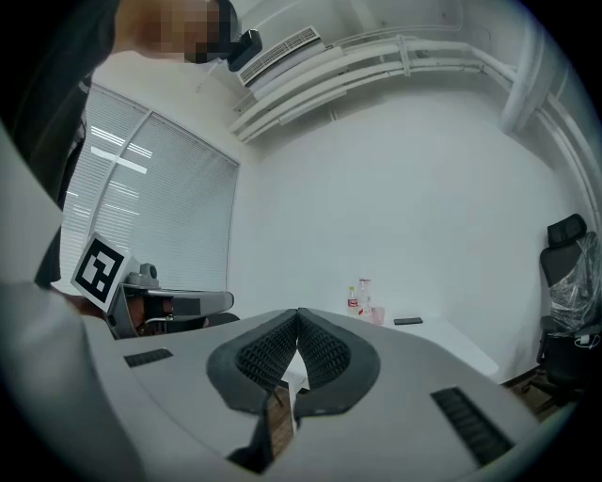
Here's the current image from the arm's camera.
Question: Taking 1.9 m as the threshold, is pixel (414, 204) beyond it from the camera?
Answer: Nope.

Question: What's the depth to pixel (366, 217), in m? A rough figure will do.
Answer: About 0.96 m.

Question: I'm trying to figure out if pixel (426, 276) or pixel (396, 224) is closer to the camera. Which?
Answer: Pixel (426, 276).

